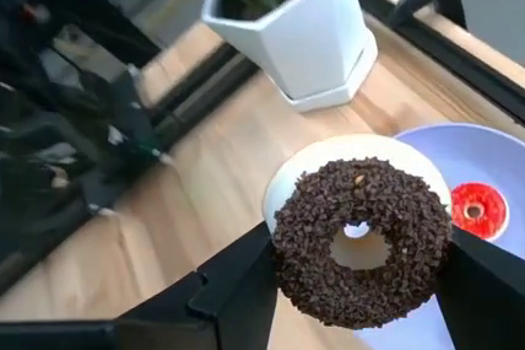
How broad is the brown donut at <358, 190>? Roughly 39 mm.
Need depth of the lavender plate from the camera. Roughly 335 mm.
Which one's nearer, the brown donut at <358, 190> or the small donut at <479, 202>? The brown donut.
